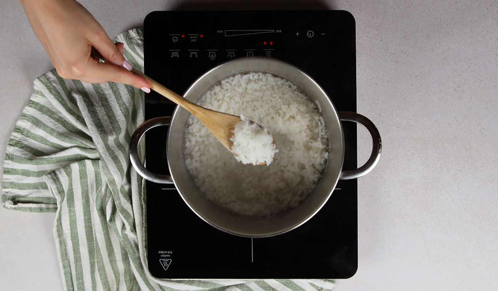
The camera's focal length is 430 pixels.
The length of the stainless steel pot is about 30.7 cm.
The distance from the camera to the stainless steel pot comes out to 55.0 cm.
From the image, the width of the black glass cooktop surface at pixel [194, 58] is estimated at 28.6 cm.
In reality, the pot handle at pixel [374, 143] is 7.1 cm wide.
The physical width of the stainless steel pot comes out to 21.9 cm.
